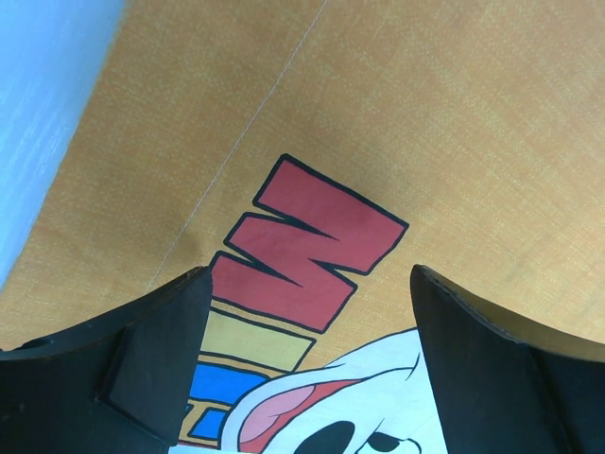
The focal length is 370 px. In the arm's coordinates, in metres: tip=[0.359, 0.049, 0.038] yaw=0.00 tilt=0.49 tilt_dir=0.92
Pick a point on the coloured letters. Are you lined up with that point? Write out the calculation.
Coloured letters: at (312, 241)
Going straight down, the gripper lands at: (296, 250)
Offset right in the image ≈ 0.007 m
Offset up in the image ≈ 0.004 m
Image right, in the arm's axes = (cos(yaw), sin(yaw)) = (cos(0.00), sin(0.00)) = (1.000, 0.000)
Image up, in the arm's axes = (-sin(yaw), cos(yaw)) = (0.000, 1.000)
Move = offset right · image right + offset up · image up = 0.007 · (1.000, 0.000) + 0.004 · (0.000, 1.000) = (0.007, 0.004) m
Target = tip + move = (0.359, 0.049) + (0.007, 0.004) = (0.366, 0.053) m
Distance to move = √(0.007² + 0.004²) = 0.008 m
Lined up (within 0.02 m)? 0.008 < 0.02, so yes
